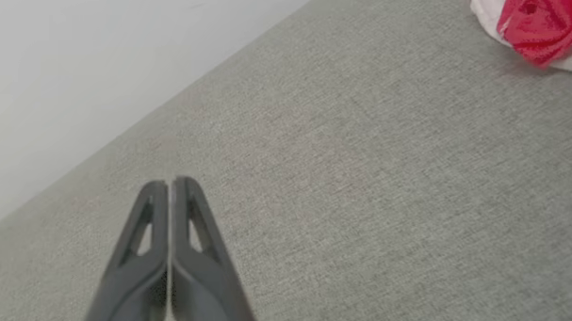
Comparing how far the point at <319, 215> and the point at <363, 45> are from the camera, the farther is the point at <363, 45>.
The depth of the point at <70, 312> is 29.2 cm.
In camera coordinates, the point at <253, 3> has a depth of 58.6 cm.
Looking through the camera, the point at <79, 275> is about 31.3 cm away.
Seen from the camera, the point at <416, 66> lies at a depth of 29.2 cm.
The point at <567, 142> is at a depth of 21.9 cm.
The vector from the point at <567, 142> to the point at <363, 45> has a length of 14.5 cm.
